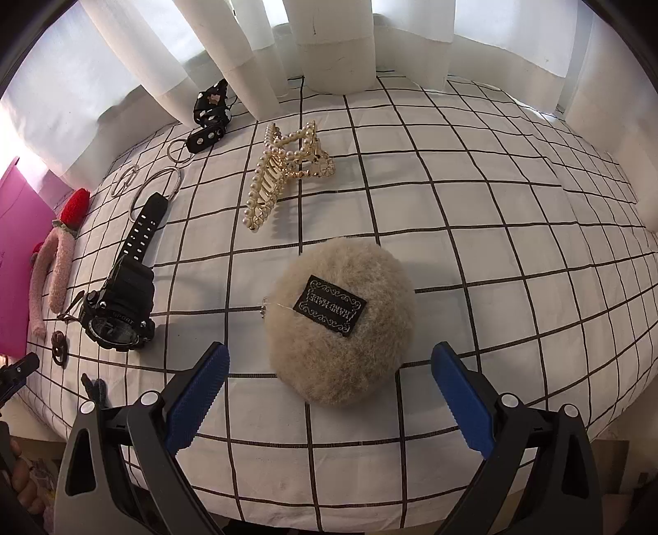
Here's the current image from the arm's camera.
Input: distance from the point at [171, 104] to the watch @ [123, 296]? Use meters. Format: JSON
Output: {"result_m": 0.242}
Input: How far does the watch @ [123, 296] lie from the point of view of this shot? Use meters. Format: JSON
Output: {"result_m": 0.110}
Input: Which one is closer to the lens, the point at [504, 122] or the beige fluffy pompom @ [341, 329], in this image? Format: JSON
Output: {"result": "beige fluffy pompom @ [341, 329]"}
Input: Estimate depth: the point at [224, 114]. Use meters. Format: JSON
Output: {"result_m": 0.209}
